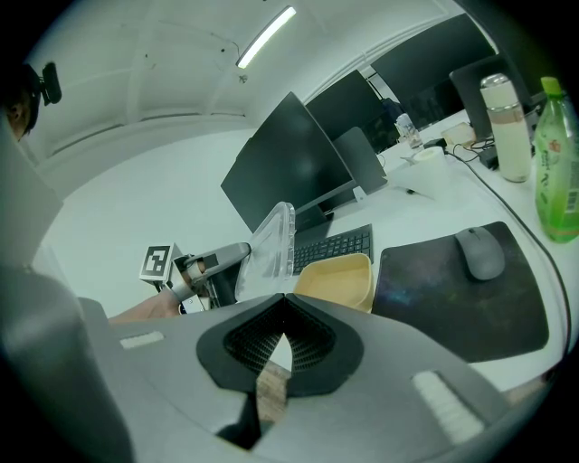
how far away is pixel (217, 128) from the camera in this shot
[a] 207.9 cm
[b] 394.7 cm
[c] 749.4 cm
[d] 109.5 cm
a
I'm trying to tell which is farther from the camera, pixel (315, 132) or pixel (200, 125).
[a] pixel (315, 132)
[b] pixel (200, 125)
b
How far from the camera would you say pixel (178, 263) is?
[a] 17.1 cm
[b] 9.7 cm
a
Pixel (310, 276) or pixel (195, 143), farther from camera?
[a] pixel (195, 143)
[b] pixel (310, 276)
a
